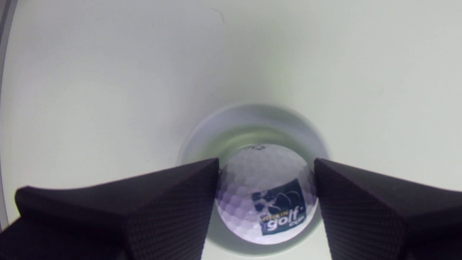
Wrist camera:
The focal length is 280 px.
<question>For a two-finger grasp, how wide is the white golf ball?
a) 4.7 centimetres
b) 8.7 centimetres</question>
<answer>a</answer>
